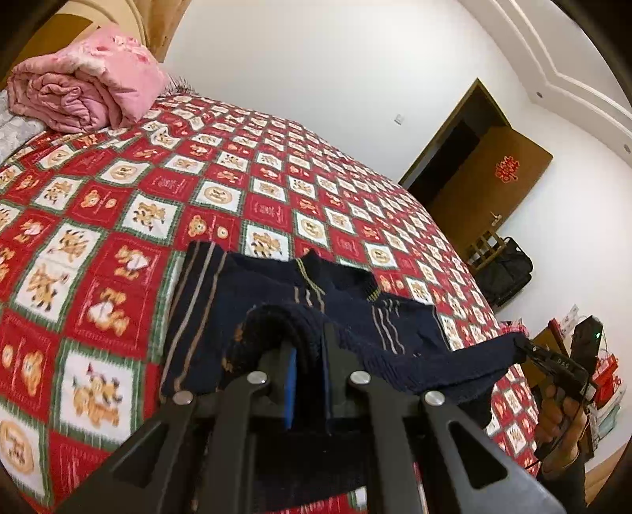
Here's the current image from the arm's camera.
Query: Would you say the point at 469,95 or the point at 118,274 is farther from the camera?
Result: the point at 469,95
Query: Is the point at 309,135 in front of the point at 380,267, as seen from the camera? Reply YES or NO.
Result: NO
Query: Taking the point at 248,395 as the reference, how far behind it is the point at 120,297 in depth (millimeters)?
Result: about 129mm
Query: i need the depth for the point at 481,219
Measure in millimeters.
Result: about 2123mm
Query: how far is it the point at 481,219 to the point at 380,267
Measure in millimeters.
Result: about 2415mm
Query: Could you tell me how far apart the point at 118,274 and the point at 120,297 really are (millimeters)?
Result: about 32mm
